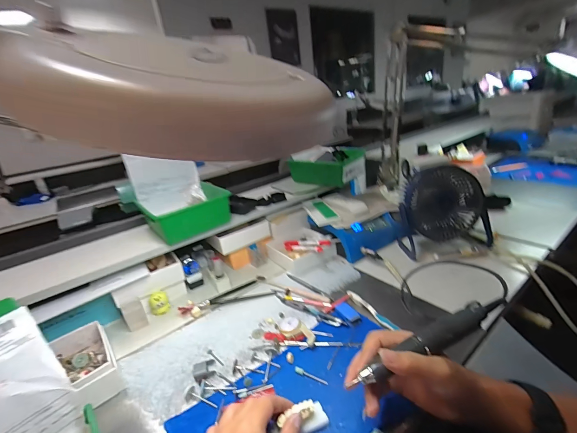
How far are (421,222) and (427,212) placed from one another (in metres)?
0.035

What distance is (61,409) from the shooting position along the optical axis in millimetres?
316

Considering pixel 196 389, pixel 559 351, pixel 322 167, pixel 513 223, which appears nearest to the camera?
pixel 196 389

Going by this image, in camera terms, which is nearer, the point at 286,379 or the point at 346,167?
the point at 286,379

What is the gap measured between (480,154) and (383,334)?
1.090 meters

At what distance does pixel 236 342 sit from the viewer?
0.475 m

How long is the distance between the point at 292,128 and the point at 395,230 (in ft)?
1.862

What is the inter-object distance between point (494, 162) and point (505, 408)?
123.8cm

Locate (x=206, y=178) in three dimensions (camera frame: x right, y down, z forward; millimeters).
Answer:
(-489, -227, 1696)

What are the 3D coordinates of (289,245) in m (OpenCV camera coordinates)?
(0.002, 0.073, 0.726)

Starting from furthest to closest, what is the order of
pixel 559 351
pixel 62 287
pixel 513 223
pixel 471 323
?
1. pixel 513 223
2. pixel 559 351
3. pixel 62 287
4. pixel 471 323

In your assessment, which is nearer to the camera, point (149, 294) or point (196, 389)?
point (196, 389)

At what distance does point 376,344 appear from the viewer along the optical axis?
0.317 metres

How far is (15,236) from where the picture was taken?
125.0 cm

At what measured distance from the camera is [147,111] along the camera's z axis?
0.183 meters

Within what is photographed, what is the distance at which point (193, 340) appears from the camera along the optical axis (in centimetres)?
48.8

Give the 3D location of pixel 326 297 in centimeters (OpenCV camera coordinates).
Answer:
(7.2, 15.1, 53.6)

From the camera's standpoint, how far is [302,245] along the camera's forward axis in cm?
68.1

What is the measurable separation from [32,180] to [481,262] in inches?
83.61

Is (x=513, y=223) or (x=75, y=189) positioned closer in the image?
(x=513, y=223)

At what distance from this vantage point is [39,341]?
0.311 metres

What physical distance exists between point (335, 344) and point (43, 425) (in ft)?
1.189

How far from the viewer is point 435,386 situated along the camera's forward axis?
0.286m
